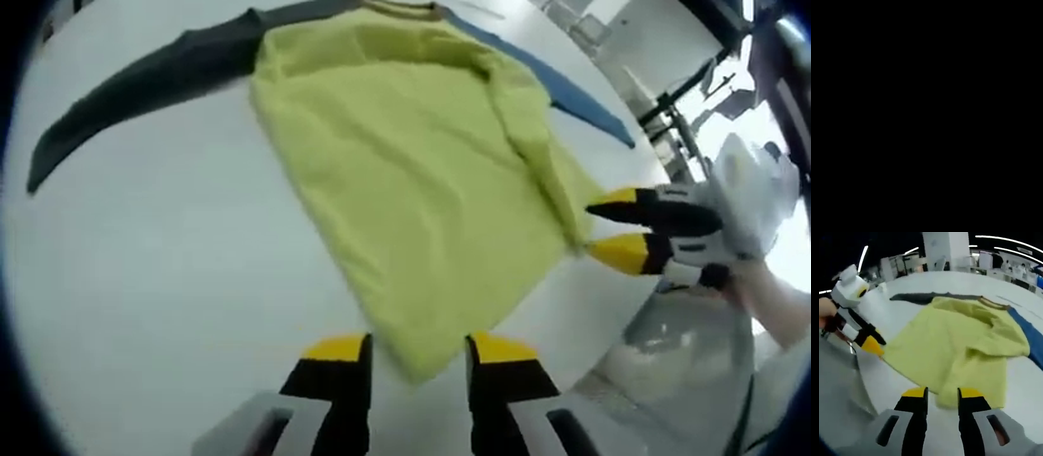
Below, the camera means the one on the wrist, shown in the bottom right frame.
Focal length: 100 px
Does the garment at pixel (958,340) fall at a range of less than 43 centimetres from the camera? yes
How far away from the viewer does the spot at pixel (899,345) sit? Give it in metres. 0.218 metres
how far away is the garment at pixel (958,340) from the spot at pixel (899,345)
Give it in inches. 5.1 inches
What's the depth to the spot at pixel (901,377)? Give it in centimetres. 16.5 centimetres
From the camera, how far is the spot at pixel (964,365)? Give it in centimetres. 15.6 centimetres
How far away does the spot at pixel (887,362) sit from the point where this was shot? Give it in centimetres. 19.2 centimetres
